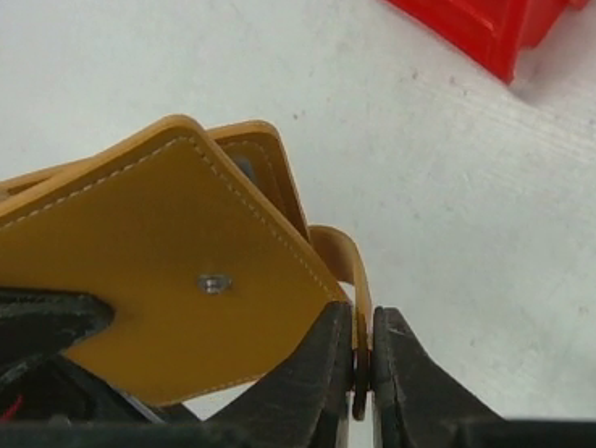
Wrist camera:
### which one closer to camera, the surface at 115,364 or the surface at 393,52?
Options: the surface at 115,364 | the surface at 393,52
the surface at 115,364

### which one closer to camera, the surface at 142,321 or the surface at 509,88?
Options: the surface at 142,321 | the surface at 509,88
the surface at 142,321

### which one closer to camera, the surface at 525,193 or the surface at 280,382?
Options: the surface at 525,193 | the surface at 280,382
the surface at 280,382

### The surface at 281,427 — depth?
Options: 7.7 cm | 27.8 cm | 4.1 cm | 14.7 cm
7.7 cm

### Any idea how far the surface at 525,193 is from the surface at 509,88?
Options: 5.8 cm | 3.0 cm
5.8 cm

### Tell me the distance between the surface at 280,382 and the surface at 142,321.
Options: 15.5 cm | 8.3 cm
8.3 cm

